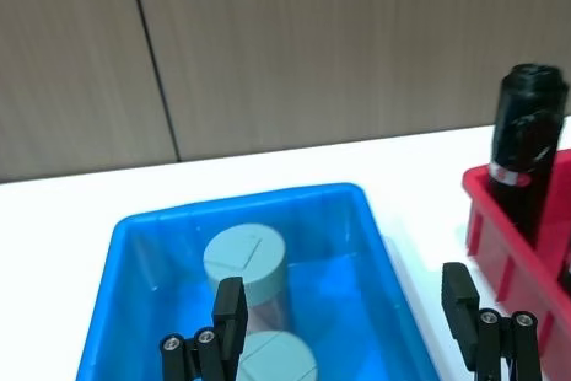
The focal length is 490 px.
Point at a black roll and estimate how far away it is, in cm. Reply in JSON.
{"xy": [533, 96], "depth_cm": 29.6}
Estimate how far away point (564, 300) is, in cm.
26.4
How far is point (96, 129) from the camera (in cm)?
48.8
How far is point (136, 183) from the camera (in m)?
0.493
